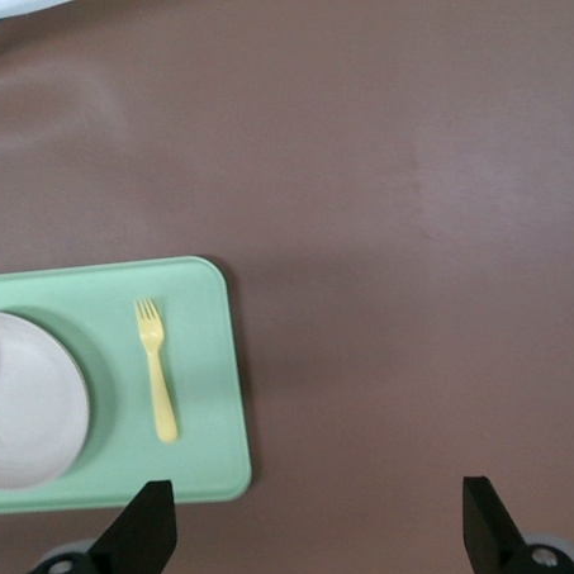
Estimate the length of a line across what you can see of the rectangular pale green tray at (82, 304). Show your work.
Real size ≈ 27.2 cm
Edge pixels: (84, 267), (98, 506)
Size in the image = √((98 − 84)² + (506 − 267)²) = 239 px
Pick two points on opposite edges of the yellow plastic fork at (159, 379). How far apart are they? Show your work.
Real size ≈ 15.5 cm
Edge pixels: (145, 300), (170, 441)
Size in the image = √((170 − 145)² + (441 − 300)²) = 143 px
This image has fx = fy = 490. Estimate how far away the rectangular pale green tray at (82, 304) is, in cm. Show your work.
Distance = focal length × real size / size in the image = 490 × 27.2 / 239 = 55.8 cm
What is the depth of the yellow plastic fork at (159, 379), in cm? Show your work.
Distance = focal length × real size / size in the image = 490 × 15.5 / 143 = 53.1 cm
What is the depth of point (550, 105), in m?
0.458
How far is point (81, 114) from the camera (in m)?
0.486
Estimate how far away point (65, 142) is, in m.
0.491
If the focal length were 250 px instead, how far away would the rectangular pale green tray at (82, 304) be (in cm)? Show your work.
Distance = focal length × real size / size in the image = 250 × 27.2 / 239 = 28.5 cm
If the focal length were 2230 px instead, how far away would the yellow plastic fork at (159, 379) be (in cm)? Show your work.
Distance = focal length × real size / size in the image = 2230 × 15.5 / 143 = 241.7 cm
